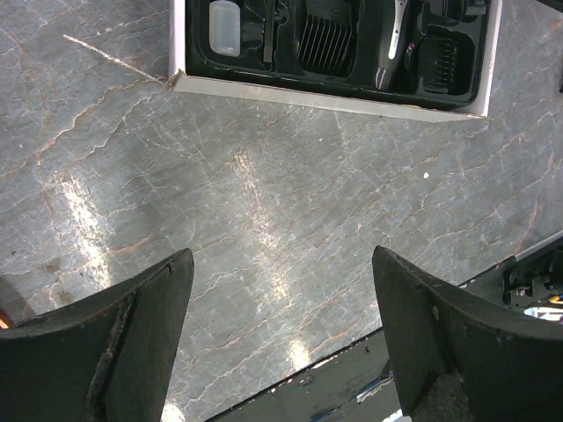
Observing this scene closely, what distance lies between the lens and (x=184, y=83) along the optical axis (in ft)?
0.770

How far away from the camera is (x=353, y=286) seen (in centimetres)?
35.9

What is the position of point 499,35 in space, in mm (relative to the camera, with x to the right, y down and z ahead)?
(240, -199, 384)

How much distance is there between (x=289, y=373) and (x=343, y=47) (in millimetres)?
302

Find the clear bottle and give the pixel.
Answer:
(224, 16)

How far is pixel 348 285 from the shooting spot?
1.170 ft

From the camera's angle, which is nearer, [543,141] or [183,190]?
[183,190]

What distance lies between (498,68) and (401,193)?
192mm

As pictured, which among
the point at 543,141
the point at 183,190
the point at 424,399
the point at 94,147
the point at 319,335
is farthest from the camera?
the point at 543,141

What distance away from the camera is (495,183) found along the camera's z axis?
422 millimetres

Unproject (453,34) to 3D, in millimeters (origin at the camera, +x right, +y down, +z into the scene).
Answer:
(144, -154, 295)

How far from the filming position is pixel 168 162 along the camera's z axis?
26.8cm

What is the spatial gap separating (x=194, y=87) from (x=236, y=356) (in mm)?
236

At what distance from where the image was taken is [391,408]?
406 millimetres

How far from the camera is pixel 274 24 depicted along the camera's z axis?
23.1 cm

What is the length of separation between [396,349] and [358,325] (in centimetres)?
26.7

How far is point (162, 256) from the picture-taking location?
0.277 meters

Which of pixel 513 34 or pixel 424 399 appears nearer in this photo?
pixel 424 399
